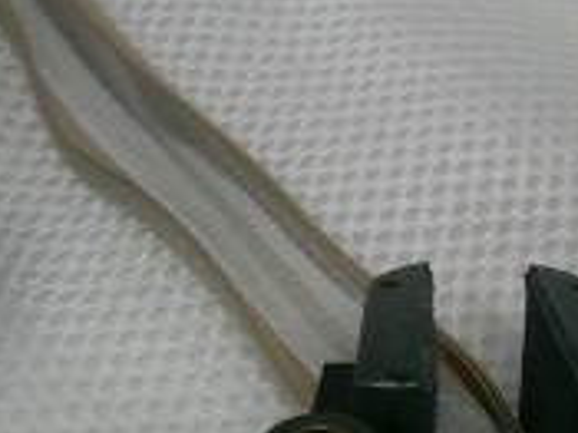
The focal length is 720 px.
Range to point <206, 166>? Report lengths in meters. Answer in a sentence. Point <206, 166> is at a depth of 0.135m.
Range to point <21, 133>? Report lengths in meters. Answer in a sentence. Point <21, 133> is at a depth of 0.144m.
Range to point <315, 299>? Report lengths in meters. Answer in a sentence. Point <315, 299> is at a depth of 0.117m.
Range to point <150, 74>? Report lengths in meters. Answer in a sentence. Point <150, 74> is at a depth of 0.143m.
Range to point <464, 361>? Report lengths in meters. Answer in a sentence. Point <464, 361> is at a depth of 0.094m.
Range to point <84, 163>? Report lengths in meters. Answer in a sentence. Point <84, 163> is at a depth of 0.139m.
